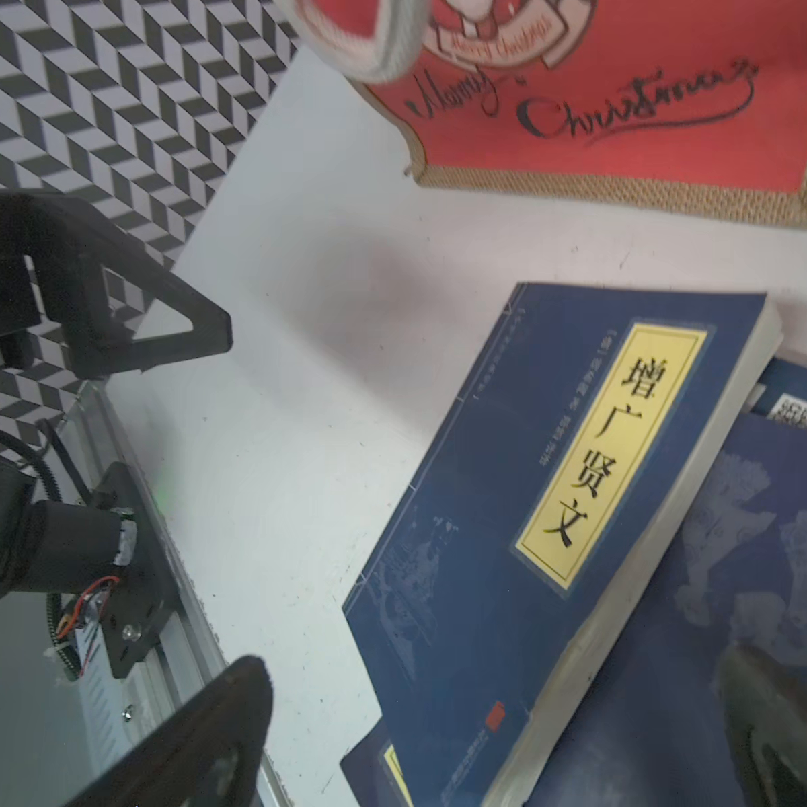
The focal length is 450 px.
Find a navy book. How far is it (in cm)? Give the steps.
Position in the image: (537, 516)
Edges: (401, 767), (659, 292)
Span in pixels = √((659 − 401)² + (767 − 292)²) = 541 px
Actual span ≈ 18.2 cm
Depth = focal length × actual span / span in pixels = 450 × 18.2 / 541 = 15.1 cm
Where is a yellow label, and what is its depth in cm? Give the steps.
Position in the image: (631, 405)
Edges: (542, 571), (673, 327)
Span in pixels = √((673 − 542)² + (571 − 327)²) = 277 px
Actual span ≈ 9.0 cm
Depth = focal length × actual span / span in pixels = 450 × 9.0 / 277 = 14.6 cm
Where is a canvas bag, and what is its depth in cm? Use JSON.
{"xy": [708, 107], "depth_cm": 17.1}
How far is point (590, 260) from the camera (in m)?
0.23
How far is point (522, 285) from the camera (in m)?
0.23
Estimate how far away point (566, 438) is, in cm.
16.8
